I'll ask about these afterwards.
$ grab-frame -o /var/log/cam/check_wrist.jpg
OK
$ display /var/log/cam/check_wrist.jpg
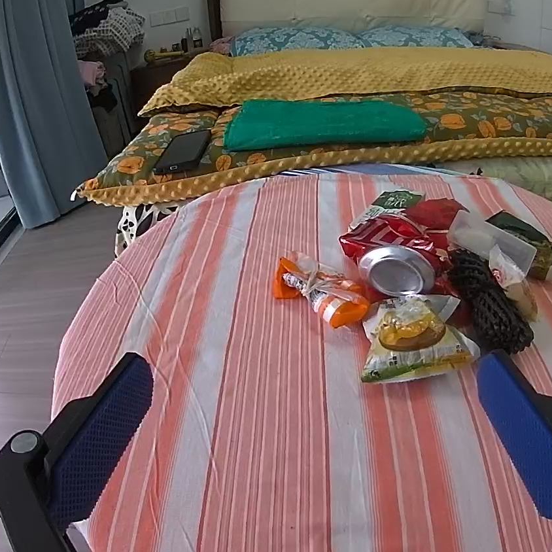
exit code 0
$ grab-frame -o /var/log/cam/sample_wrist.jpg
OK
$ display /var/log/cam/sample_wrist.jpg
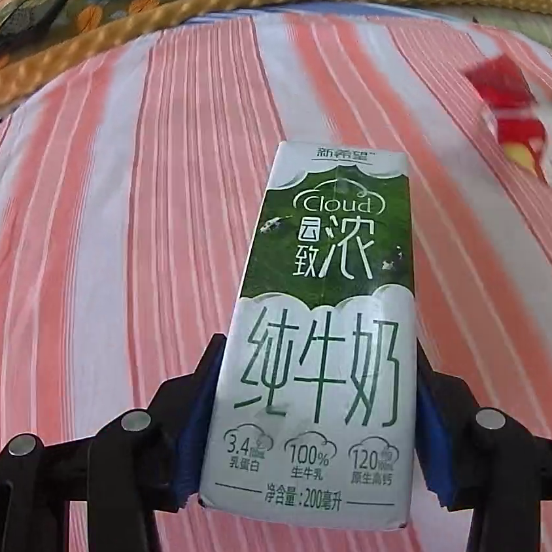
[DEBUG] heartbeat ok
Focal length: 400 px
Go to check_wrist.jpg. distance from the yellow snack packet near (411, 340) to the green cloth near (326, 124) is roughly 44.0 centimetres
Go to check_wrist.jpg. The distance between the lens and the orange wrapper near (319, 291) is 35.4 centimetres.
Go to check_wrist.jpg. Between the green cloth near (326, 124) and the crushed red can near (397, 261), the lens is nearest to the crushed red can.
